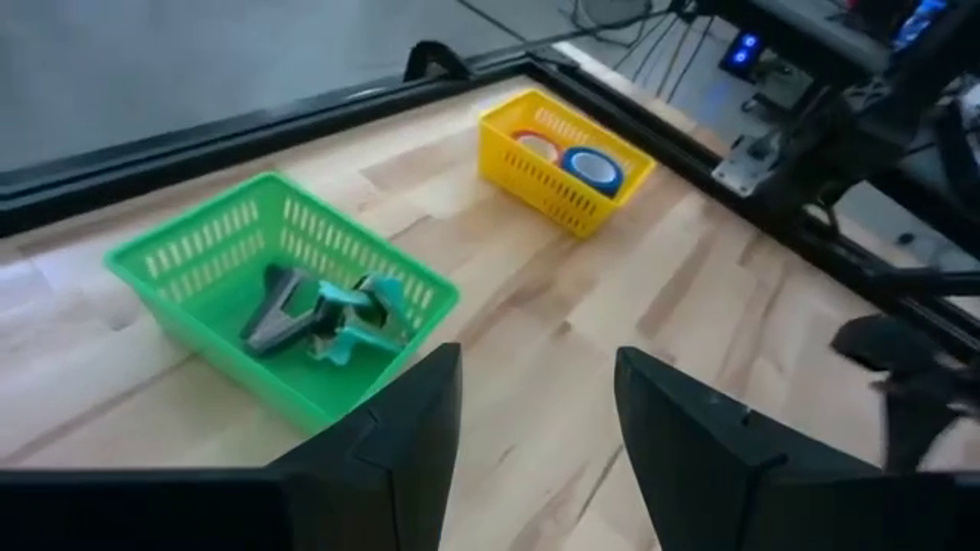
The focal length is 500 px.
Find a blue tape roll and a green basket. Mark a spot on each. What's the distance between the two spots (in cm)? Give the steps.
Blue tape roll: pixel (590, 166), depth: about 56.0 cm
Green basket: pixel (282, 291), depth: about 34.7 cm
Gap in the image plane: about 29.1 cm
Depth gap = 56.0 - 34.7 = 21.3 cm
Total distance = sqrt(gap in the image plane^2 + depth gap^2) = sqrt(29.1^2 + 21.3^2) = 36.1 cm
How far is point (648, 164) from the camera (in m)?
0.592
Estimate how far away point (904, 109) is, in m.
0.485
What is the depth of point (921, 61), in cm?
46.7
